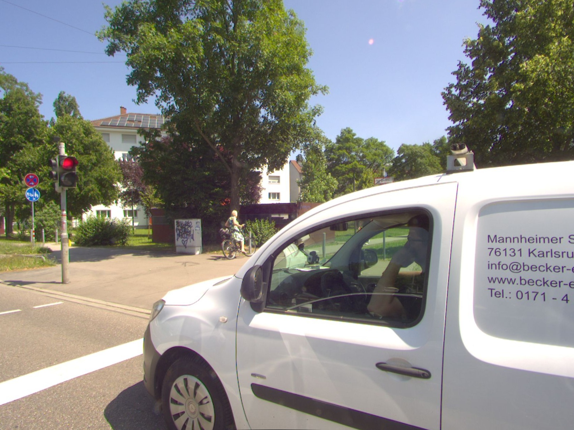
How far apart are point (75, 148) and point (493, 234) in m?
32.2

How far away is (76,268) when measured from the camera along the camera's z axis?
34.2 feet

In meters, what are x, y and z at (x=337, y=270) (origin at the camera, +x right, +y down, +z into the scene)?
(0.49, 0.52, 3.44)

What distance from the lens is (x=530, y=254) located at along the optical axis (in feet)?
4.69

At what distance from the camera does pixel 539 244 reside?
1.43 meters

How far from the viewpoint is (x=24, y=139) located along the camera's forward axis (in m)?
32.2

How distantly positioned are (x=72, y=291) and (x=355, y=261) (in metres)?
6.88

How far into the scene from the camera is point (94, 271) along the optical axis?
388 inches

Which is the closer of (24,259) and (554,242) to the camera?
(554,242)

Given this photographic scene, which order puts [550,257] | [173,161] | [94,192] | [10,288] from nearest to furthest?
[550,257] → [10,288] → [173,161] → [94,192]

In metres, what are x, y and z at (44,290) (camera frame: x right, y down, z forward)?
(-5.51, 1.64, 7.77)

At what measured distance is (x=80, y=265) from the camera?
440 inches

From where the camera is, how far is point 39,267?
35.2 ft

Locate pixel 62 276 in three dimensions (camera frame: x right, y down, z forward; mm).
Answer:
(-5520, 1456, 8453)

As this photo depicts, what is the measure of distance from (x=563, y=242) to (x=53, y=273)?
11.5m

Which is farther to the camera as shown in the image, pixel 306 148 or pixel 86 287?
pixel 306 148

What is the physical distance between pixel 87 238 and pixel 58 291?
12.7m

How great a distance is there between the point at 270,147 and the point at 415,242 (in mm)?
14653

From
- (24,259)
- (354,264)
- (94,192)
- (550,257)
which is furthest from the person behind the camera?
(94,192)

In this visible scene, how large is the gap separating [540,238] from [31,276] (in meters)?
11.4

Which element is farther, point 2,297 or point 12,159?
point 12,159

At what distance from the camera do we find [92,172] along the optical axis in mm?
28894

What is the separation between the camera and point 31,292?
7.62m
